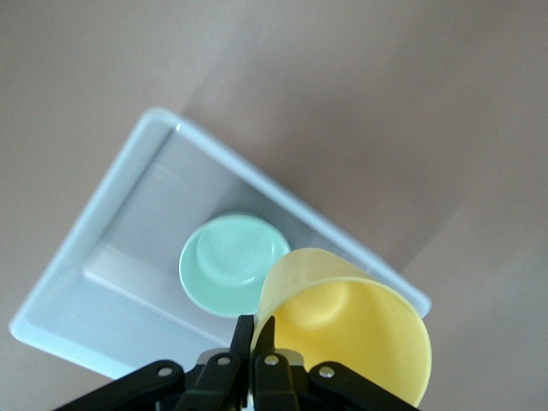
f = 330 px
Any cup in view? Write 1 for yes and 0 for no.
Answer:
1
distance camera the surface at (x=94, y=252)
In metres, please. Digits only.
Answer:
0.388
Can the camera see the bowl right now? Write 1 for yes and 0 for no.
Answer:
1
At which pixel can you see the bin, and how far away, in metres?
Answer:
(x=112, y=214), 0.373m
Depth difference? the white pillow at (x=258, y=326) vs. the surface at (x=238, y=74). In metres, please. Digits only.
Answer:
not visible
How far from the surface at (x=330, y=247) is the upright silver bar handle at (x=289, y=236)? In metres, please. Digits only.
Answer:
not in frame
